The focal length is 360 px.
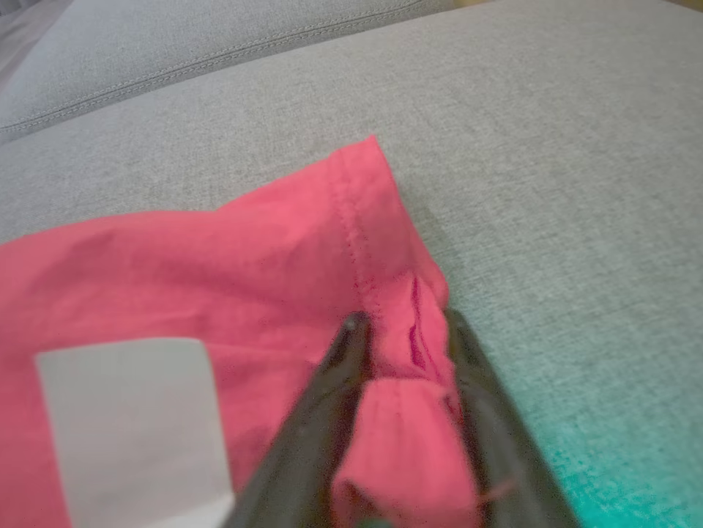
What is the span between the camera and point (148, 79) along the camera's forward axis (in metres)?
0.396

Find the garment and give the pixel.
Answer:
(222,279)

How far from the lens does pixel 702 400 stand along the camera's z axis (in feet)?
0.237

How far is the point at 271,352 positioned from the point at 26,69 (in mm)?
537

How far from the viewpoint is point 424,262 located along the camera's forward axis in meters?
0.108

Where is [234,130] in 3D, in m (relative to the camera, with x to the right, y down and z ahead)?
(-0.055, -0.063, 0.184)

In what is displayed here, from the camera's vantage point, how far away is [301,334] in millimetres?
105

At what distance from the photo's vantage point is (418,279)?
0.346ft

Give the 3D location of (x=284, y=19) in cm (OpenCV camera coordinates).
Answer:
(-6.7, -24.8, 39.2)

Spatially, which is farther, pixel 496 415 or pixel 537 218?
pixel 537 218

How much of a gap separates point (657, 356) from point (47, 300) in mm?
167

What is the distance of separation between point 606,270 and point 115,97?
1.515 ft

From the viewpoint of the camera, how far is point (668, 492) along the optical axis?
64 millimetres

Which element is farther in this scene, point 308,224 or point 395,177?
point 395,177

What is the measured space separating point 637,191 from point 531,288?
58mm

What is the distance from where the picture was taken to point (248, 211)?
0.120 meters

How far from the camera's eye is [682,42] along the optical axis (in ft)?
0.595

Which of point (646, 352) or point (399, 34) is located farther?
point (399, 34)
